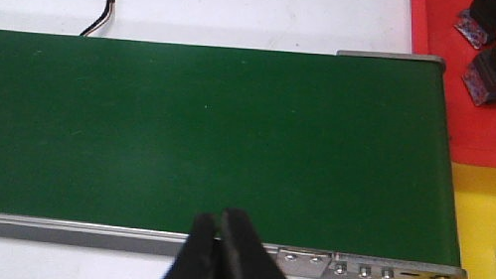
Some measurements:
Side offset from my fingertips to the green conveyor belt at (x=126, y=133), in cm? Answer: 7.0 cm left
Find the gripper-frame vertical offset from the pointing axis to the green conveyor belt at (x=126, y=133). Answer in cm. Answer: 6.3 cm down
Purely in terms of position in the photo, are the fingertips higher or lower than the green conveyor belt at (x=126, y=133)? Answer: Lower
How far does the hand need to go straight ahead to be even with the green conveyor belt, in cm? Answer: Around 22.5 cm
